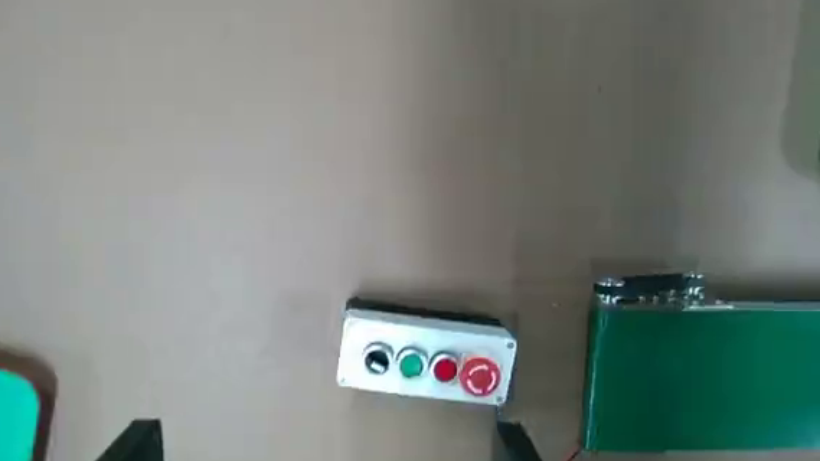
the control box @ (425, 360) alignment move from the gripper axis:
Right: 6cm / down: 10cm.
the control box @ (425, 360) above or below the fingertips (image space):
Above.
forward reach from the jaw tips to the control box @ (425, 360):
37cm.
